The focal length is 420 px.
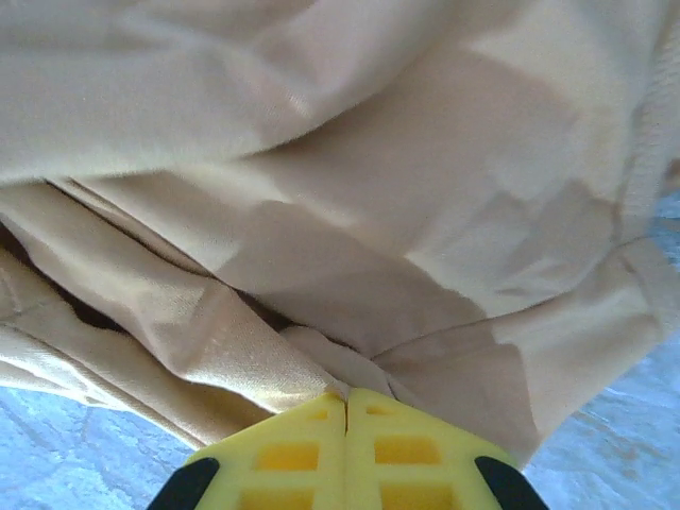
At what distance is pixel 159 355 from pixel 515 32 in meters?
0.11

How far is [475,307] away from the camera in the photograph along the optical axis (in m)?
0.12

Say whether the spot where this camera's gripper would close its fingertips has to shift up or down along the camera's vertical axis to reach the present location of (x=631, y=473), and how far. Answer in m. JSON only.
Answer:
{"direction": "down", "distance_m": 0.041}

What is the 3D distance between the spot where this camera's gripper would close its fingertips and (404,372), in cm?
3.8

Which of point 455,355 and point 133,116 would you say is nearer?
point 133,116

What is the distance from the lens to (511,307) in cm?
12.1

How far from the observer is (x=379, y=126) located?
96mm

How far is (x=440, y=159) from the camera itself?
0.10 m

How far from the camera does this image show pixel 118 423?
18.4 cm

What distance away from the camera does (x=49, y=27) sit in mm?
91

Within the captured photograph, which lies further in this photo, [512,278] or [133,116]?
[512,278]

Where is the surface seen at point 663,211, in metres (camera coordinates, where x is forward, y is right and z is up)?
(0.129, 0.101, 0.014)

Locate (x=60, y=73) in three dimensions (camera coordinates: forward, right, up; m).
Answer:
(0.083, -0.057, 0.037)

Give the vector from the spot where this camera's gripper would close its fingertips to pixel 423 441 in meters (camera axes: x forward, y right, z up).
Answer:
(-0.023, 0.013, 0.004)

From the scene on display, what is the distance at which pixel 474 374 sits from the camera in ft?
0.42

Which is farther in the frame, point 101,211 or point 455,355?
point 455,355

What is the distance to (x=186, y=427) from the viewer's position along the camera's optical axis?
0.11 meters

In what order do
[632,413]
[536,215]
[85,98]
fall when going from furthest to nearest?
[632,413] > [536,215] > [85,98]

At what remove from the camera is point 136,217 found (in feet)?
0.31

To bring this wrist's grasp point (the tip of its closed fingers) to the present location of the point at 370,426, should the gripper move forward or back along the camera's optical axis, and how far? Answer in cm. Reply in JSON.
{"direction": "back", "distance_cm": 2.0}

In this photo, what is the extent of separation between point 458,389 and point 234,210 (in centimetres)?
8.6

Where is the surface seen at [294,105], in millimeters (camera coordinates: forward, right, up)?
(84, -9, 30)

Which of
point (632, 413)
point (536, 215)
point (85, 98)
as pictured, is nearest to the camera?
point (85, 98)

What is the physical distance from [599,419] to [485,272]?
0.08m

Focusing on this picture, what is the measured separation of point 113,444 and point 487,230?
7.33 inches
